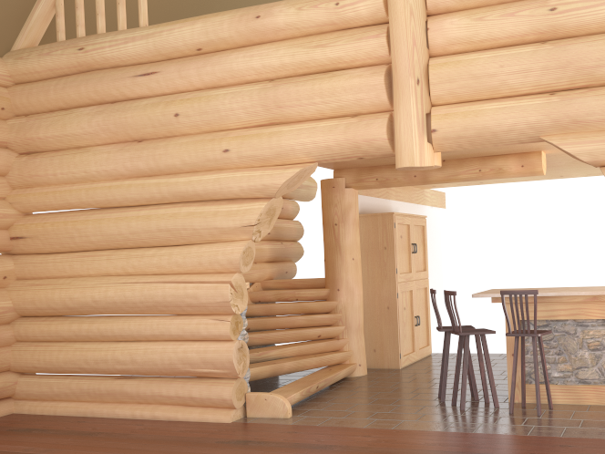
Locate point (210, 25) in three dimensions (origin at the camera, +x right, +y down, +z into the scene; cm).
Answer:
(-100, -219, 896)

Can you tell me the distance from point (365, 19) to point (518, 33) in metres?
1.55

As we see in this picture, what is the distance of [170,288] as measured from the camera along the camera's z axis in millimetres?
9004

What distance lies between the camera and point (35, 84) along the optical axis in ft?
32.9

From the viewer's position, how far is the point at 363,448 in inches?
284

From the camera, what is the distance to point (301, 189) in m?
13.5

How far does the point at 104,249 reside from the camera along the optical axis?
9727 millimetres

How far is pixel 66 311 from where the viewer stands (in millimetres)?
9670

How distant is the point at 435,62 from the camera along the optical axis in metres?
7.90

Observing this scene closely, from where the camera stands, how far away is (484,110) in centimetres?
768

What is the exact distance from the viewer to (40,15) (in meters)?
10.1

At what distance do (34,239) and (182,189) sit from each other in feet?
7.37

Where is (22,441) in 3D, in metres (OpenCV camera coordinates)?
(-2.87, 2.20, 8.23)

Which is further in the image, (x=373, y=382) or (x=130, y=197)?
(x=373, y=382)

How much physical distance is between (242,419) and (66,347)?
7.98 ft

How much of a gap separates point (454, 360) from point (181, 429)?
19.2 ft

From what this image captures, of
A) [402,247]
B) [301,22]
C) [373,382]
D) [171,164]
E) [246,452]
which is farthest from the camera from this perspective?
[402,247]

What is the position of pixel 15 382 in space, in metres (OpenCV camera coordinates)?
(-3.55, 1.93, 9.98)

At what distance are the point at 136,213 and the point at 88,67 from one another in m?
1.89

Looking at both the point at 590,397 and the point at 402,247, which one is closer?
the point at 590,397

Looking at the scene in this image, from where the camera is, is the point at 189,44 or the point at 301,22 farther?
the point at 189,44

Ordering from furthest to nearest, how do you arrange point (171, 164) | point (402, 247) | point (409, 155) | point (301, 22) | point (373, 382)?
point (402, 247), point (373, 382), point (171, 164), point (301, 22), point (409, 155)

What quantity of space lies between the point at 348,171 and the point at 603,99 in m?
4.99
